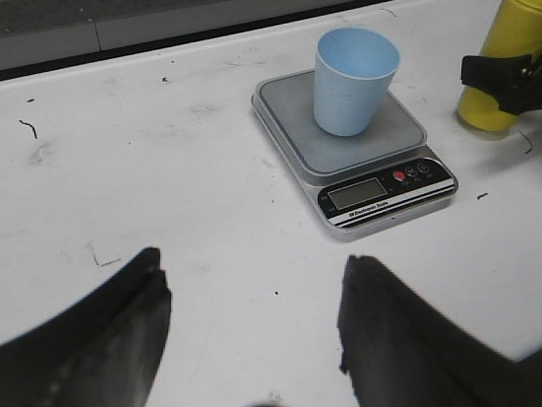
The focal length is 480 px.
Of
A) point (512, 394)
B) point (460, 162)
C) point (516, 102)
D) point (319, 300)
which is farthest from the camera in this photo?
point (460, 162)

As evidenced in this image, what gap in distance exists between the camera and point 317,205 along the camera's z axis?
1.452 ft

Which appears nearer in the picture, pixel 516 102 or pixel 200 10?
pixel 516 102

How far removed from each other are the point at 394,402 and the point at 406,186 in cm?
39.3

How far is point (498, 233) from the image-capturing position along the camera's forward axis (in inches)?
18.38

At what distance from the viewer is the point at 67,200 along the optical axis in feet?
1.479

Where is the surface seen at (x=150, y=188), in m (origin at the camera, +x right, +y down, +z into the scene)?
(-0.116, -0.014, 0.467)

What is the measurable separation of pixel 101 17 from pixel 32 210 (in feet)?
0.785

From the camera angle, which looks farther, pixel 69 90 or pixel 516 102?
pixel 69 90

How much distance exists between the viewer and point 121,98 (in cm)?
54.2

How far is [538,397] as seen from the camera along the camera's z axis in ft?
0.218

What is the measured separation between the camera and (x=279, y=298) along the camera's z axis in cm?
40.8

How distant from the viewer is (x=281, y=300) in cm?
40.7

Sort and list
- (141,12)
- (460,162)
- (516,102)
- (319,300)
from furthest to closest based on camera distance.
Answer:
1. (141,12)
2. (460,162)
3. (516,102)
4. (319,300)

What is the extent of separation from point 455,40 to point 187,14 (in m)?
0.370

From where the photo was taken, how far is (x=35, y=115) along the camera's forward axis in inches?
20.23

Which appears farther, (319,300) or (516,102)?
(516,102)

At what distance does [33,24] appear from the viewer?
510 millimetres

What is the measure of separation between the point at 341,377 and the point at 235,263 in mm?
125

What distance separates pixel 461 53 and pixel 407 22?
3.66 inches

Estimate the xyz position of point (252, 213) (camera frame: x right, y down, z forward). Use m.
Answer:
(-0.018, 0.009, 0.458)

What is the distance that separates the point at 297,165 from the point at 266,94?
97 millimetres

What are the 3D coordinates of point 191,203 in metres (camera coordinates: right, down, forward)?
(-0.076, 0.000, 0.460)
